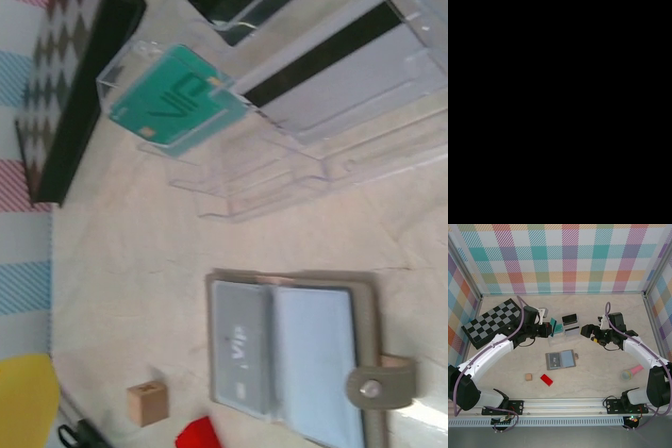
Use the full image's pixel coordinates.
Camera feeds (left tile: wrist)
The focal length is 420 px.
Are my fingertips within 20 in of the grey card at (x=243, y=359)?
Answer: Yes
